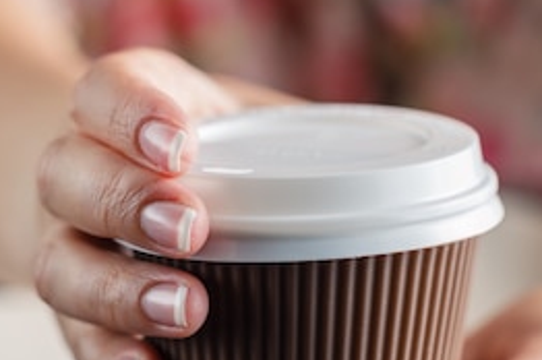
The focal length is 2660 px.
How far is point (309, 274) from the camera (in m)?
0.612
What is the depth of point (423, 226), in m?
0.615
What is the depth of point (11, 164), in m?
0.791
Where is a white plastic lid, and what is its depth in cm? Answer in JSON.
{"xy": [340, 183], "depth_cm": 60.8}
